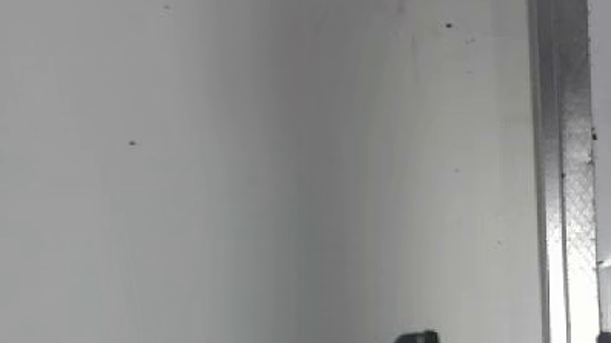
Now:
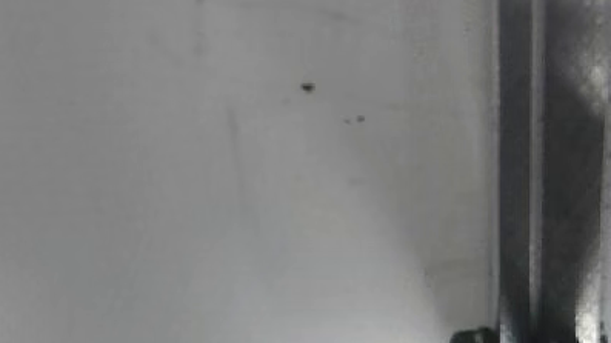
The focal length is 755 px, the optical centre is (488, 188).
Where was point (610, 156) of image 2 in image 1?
[584, 53]
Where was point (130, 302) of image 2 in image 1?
[356, 137]
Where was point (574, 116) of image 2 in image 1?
[566, 34]
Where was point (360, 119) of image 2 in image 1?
[467, 41]
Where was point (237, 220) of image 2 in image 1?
[409, 93]
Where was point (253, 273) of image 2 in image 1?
[415, 120]
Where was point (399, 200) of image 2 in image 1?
[484, 81]
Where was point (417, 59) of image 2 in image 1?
[493, 11]
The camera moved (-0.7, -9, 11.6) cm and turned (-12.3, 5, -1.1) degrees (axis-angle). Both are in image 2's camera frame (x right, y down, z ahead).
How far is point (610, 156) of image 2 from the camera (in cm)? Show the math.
Match in image 1: (584, 53)
Lens distortion: small
With the camera's turn undone = (584, 53) rotated by (12.3, -5, 1.1) degrees = (526, -121)
Disparity in y = -121 - 156 = -277 px
Pixels from centre = -121 - 188 = -309 px
Depth = (focal length * move down - pixels from centre * move ahead) / disparity = (755 * (-9) - (-309) * 11.6) / (-277) = (-6795 - (-3584.4)) / (-277) = -3210.6 / (-277) = 11.6 cm
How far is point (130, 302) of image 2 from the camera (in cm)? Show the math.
Match in image 1: (356, 137)
Lens distortion: small
With the camera's turn undone = (356, 137) rotated by (12.3, -5, 1.1) degrees = (283, -37)
Disparity in y = -37 - 302 = -339 px
Pixels from centre = -37 - 188 = -225 px
Depth = (focal length * move down - pixels from centre * move ahead) / disparity = (755 * (-9) - (-225) * 11.6) / (-339) = (-6795 - (-2610)) / (-339) = -4185 / (-339) = 12.3 cm
